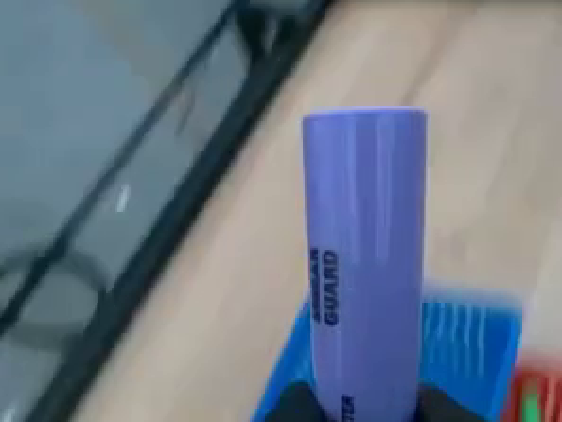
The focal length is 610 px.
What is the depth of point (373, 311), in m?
0.083
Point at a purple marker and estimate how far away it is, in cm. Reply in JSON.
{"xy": [364, 142], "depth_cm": 7.8}
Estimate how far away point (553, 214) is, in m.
0.373
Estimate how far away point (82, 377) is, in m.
0.400
